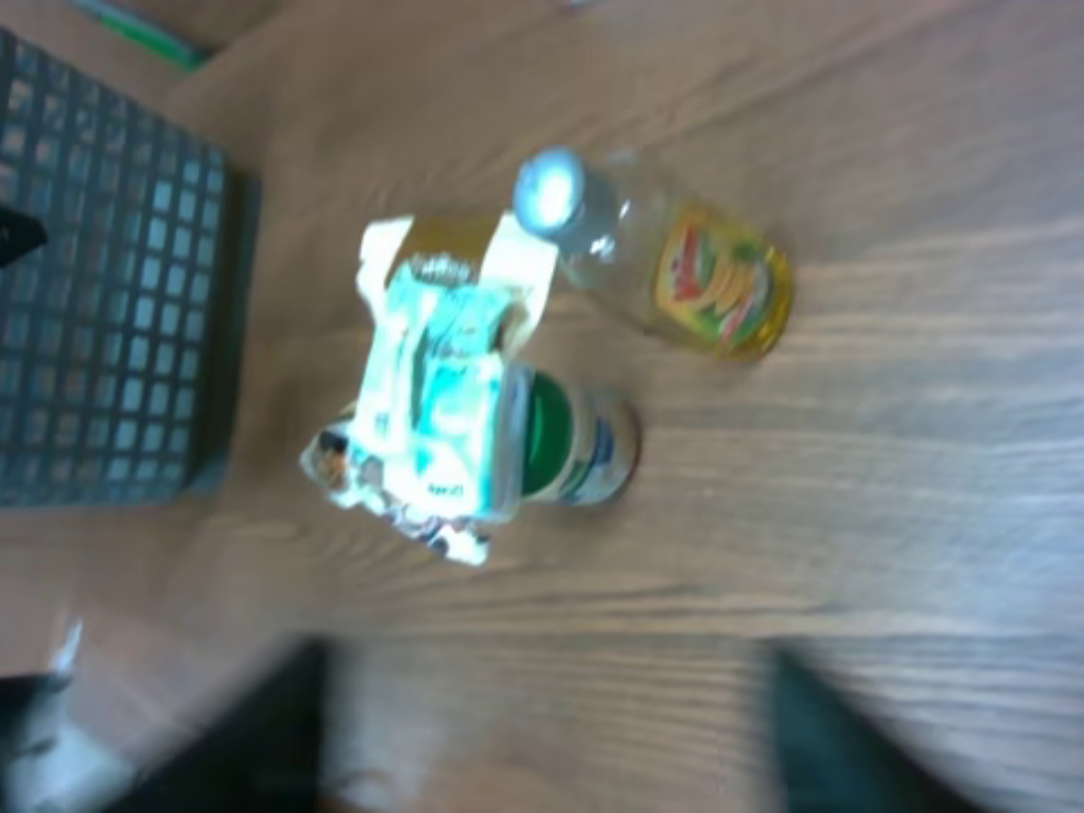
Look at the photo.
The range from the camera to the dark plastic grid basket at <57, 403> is 57.5 cm.
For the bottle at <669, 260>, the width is 5.4 cm.
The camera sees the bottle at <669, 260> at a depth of 28.6 cm.
